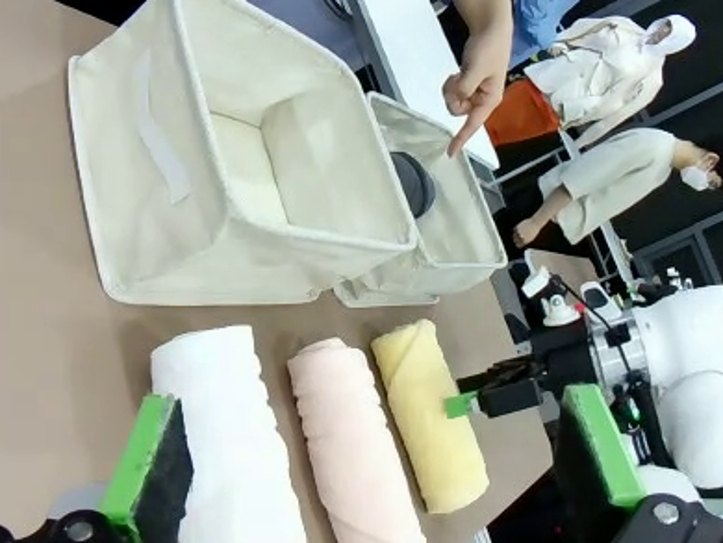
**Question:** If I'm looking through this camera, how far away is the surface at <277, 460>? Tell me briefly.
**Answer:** Depth: 44.7 cm.

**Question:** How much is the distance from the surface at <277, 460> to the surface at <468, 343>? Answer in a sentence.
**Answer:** I get 61.3 cm.

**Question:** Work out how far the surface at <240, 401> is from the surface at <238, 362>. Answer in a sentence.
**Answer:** That's roughly 2.8 cm.

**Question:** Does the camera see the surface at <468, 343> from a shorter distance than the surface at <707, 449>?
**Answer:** Nope.

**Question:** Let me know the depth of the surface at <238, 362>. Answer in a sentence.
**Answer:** It's about 45.3 cm away.

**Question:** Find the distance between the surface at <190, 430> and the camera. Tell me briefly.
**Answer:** About 42.5 cm.

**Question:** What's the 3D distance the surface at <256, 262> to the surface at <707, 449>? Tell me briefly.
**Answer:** About 45.9 cm.

